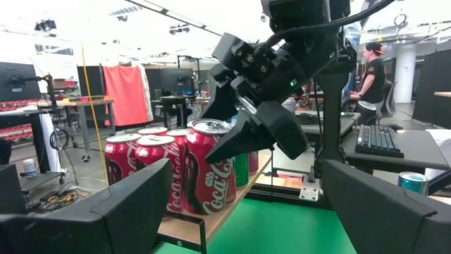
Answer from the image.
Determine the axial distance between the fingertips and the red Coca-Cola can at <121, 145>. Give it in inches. 9.0 inches
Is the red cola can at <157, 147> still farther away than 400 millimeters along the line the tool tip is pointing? no
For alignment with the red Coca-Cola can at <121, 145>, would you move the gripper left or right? left
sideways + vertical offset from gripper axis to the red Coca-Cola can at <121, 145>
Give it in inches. left: 6.9 inches, then down: 3.6 inches
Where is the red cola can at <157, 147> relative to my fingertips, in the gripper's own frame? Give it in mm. left: 112 millimeters, then down: 81 millimeters, then forward: 203 millimeters
